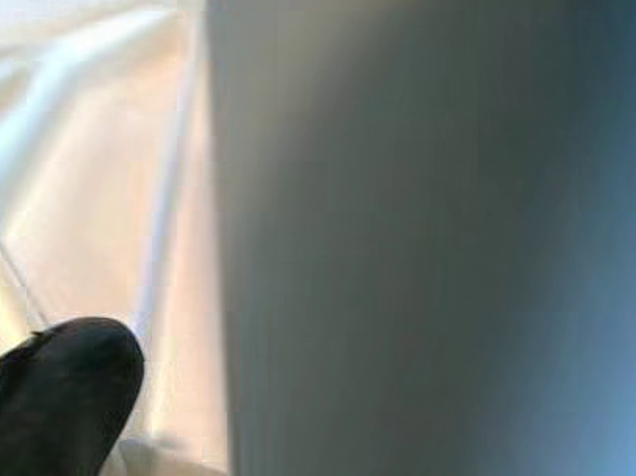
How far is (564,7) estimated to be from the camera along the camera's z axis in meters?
0.040

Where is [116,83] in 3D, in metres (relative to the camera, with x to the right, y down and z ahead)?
(-0.090, -0.069, 0.281)

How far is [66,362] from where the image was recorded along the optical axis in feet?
0.259

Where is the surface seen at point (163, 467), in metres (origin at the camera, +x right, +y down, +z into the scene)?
(-0.026, 0.039, 0.103)

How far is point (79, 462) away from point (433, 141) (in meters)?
0.054

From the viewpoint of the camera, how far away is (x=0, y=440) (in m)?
0.062

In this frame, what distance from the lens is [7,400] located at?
66mm

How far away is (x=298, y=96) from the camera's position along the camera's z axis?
6.5cm

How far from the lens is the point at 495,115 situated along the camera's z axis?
0.140 ft

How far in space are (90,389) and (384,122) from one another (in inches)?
2.17

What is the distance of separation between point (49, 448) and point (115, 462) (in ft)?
0.131

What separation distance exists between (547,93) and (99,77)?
0.895ft

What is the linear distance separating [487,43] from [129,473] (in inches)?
3.59

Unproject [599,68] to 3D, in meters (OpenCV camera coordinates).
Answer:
(0.017, -0.010, 0.041)

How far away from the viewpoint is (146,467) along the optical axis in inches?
4.06

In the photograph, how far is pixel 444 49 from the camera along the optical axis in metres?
0.044

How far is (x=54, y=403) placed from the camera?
72mm
